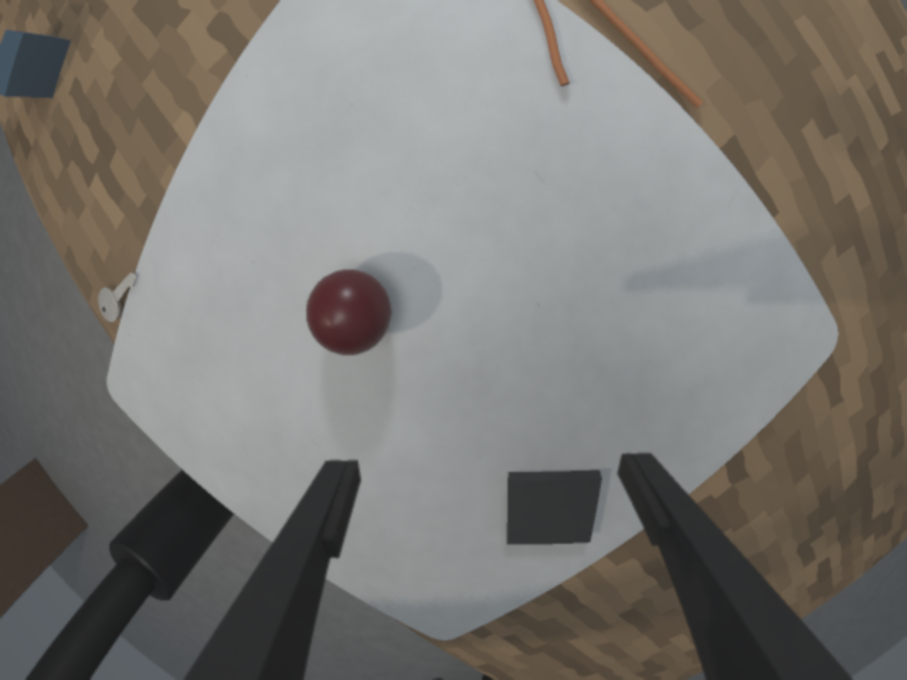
**From the hand camera, give the key near (114, 298)'s vertical offset from the gripper centerline.**
Offset is 1.2cm up.

**Find the distance between the ball near (347, 312) and the camera.**
About 15.7cm from the camera.

**In the direction the gripper is pointing, how far off is the key near (114, 298)?**
It's 12.9cm.

**How far away is the spot at (593, 248) from the hand's fingertips?**
Roughly 11.7cm.

**Compute the distance between the fingertips and the tile near (551, 506).**
The fingertips are 14.0cm from the tile near (551, 506).

**If you want to line up with the ball near (347, 312), is it a left or a right move?**
Left, that's it.

**remaining fingertip advance to the spot at (542, 160)?**
10.2cm.

